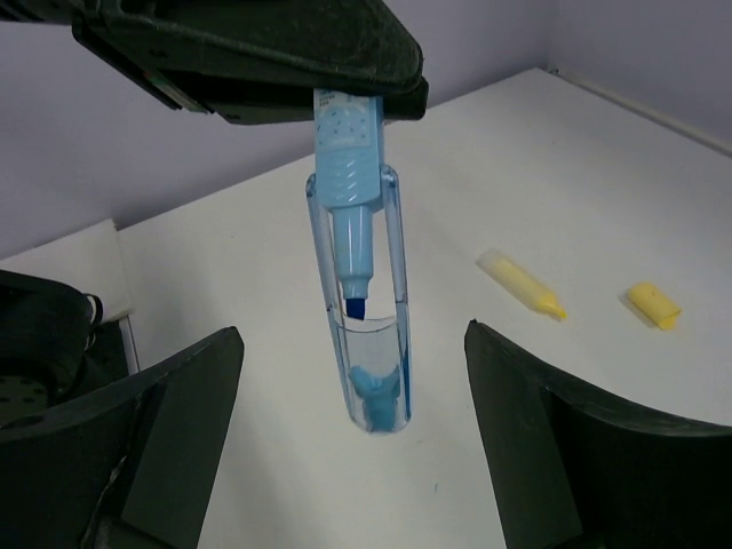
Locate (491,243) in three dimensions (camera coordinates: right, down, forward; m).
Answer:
(0.131, -0.037, 0.481)

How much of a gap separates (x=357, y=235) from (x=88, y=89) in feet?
1.668

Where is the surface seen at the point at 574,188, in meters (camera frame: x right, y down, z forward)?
(0.240, -0.104, 0.523)

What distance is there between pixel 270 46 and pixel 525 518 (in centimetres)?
13.3

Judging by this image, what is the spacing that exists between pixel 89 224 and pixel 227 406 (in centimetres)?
55.8

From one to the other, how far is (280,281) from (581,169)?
38.2 cm

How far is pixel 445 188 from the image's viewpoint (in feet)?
1.806

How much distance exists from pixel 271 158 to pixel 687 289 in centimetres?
52.2

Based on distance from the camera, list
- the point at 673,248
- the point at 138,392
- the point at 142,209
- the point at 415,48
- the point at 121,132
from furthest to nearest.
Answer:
the point at 142,209 → the point at 121,132 → the point at 673,248 → the point at 415,48 → the point at 138,392

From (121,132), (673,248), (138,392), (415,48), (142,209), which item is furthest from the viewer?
(142,209)

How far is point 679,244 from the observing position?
449mm

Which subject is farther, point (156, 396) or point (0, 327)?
point (0, 327)

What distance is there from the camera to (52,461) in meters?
0.062

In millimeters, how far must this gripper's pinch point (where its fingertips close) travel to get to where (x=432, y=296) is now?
300

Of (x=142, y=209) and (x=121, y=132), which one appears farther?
(x=142, y=209)

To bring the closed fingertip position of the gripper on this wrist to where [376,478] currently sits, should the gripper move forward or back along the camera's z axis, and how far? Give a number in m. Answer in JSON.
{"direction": "forward", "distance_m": 0.185}

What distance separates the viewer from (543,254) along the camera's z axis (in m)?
0.461

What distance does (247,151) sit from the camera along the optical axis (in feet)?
2.030

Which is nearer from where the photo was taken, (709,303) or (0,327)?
(0,327)

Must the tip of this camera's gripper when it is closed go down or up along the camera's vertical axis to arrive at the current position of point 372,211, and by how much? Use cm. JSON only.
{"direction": "up", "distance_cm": 3.8}

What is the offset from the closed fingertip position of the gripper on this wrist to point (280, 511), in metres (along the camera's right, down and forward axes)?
(-0.058, 0.151, 0.177)

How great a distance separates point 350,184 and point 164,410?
0.239ft

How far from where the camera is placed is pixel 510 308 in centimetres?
42.1

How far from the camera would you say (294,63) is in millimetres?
124

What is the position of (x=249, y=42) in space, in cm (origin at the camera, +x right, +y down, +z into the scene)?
(-3.3, -6.4, 12.3)

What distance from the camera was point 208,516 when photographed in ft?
1.082

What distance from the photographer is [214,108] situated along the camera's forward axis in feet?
0.506
